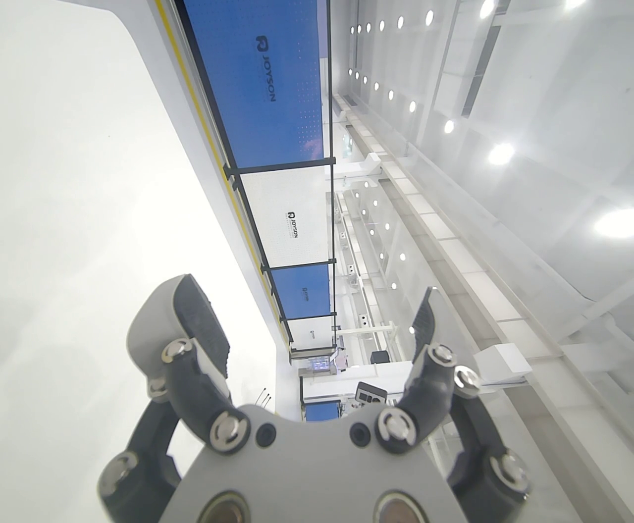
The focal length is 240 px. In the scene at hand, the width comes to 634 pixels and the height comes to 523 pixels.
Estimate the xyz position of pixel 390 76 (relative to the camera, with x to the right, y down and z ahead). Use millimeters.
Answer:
(2001, -5270, 5788)

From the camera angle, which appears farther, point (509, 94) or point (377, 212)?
point (377, 212)

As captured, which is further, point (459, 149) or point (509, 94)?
point (459, 149)

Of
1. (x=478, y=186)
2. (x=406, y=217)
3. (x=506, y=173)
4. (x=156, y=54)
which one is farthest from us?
(x=406, y=217)

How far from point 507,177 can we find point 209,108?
4.196 meters

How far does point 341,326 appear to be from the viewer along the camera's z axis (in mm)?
5537

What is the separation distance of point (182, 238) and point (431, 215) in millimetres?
5457

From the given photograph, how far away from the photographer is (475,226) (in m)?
4.115

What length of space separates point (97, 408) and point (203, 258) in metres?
0.276

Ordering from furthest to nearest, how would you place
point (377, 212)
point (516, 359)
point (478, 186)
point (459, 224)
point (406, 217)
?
1. point (377, 212)
2. point (406, 217)
3. point (459, 224)
4. point (478, 186)
5. point (516, 359)

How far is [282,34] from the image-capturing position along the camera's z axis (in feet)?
5.039

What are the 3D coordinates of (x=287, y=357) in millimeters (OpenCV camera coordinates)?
(-506, 1533, 4214)

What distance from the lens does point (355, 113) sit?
741.4 centimetres

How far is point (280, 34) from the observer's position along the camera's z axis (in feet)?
5.040

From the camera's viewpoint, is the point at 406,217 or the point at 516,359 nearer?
the point at 516,359

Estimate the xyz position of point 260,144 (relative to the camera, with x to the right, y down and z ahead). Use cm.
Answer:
(-47.6, -118.0, 197.9)

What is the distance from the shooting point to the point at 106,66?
23.9cm

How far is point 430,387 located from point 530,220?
4.531 meters

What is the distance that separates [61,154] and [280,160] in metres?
2.120

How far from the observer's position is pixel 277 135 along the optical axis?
6.348 ft

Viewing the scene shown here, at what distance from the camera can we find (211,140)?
1.893 m

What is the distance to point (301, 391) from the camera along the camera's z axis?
4704mm

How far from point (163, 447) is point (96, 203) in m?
0.256
